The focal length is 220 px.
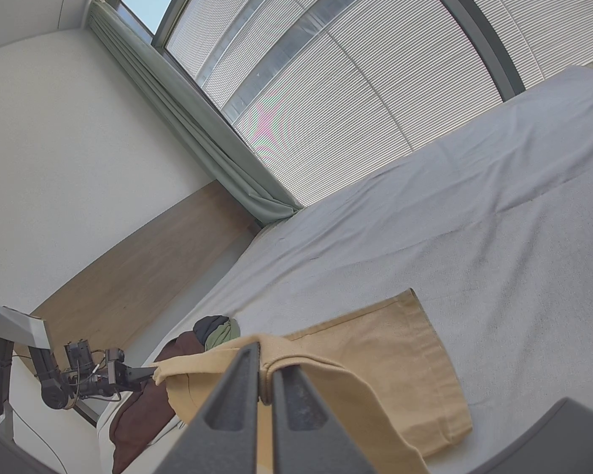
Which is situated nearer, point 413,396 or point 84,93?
point 413,396

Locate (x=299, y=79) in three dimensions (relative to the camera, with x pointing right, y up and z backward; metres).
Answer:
(0.041, 0.843, -1.017)

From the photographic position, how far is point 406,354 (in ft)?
0.811

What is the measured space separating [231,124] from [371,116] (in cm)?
85.7

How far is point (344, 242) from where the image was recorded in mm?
635

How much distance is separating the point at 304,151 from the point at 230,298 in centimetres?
90.5

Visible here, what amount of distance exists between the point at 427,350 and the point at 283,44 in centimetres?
138.1

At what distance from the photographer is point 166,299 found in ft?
3.023

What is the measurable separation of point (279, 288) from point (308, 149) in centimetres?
87.8

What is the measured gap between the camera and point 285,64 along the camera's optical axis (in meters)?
1.000

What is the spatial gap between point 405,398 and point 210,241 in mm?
1201

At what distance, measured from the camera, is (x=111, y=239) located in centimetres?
84.0

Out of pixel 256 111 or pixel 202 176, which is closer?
pixel 256 111

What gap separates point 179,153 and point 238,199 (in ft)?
1.758

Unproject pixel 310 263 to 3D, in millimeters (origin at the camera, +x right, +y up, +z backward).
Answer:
(41, -80, -649)

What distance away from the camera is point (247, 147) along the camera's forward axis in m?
1.214

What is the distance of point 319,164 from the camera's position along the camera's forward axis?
1.234 meters

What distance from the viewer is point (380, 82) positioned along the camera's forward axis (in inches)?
35.65

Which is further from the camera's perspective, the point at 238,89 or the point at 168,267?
the point at 238,89

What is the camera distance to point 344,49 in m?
0.867

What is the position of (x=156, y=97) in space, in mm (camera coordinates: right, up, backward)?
(-915, 954, -1117)
